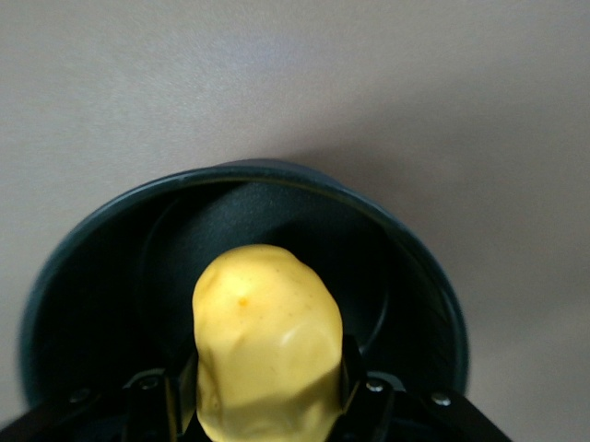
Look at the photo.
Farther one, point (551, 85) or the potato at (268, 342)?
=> Point (551, 85)
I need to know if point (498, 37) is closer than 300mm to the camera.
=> Yes
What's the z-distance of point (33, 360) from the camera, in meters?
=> ~0.133m
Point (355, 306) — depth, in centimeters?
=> ~20.8cm
